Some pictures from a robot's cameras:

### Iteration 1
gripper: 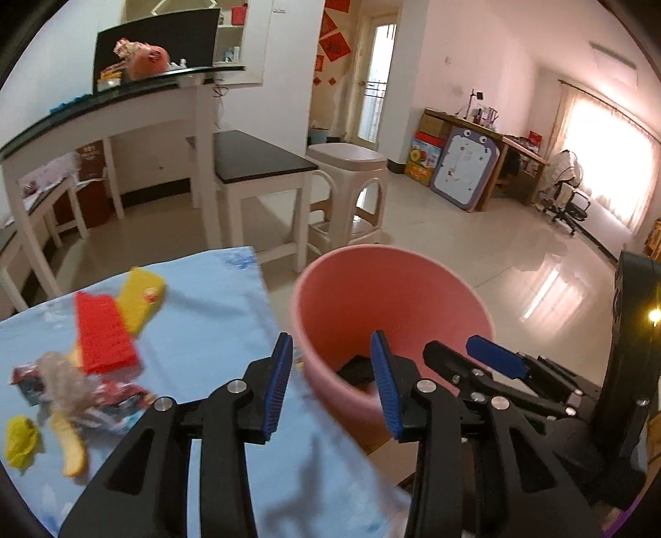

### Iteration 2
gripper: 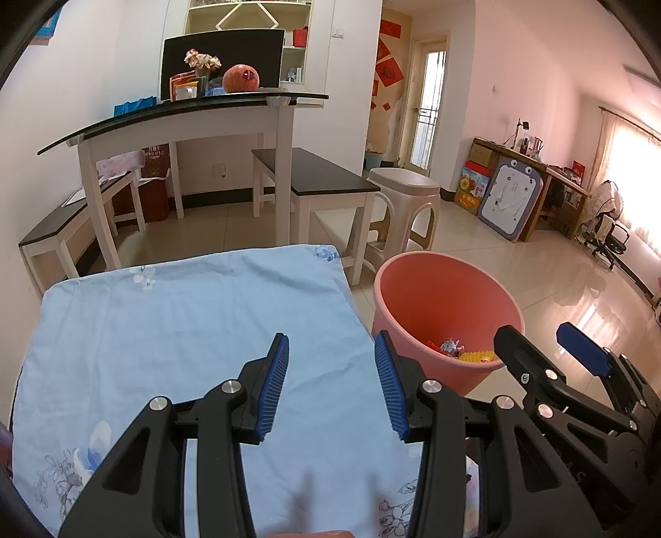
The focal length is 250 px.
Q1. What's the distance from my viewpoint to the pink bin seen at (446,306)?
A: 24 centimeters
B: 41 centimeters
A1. B: 41 centimeters

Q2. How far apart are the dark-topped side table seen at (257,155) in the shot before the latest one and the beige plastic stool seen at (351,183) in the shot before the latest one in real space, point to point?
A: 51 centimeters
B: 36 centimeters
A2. B: 36 centimeters

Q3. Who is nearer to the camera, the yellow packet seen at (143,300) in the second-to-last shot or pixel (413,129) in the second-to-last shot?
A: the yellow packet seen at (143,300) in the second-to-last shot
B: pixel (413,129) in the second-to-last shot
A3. A: the yellow packet seen at (143,300) in the second-to-last shot

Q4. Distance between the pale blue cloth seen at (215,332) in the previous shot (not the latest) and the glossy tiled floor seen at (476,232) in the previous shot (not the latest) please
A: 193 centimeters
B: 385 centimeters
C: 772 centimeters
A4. A: 193 centimeters

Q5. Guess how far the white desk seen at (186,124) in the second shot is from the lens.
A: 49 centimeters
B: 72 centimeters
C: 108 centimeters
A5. A: 49 centimeters

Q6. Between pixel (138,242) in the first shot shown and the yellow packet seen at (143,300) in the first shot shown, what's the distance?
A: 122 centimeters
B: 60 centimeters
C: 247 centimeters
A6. A: 122 centimeters

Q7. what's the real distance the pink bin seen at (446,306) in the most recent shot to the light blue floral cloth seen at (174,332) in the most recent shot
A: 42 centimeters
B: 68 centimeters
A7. A: 42 centimeters

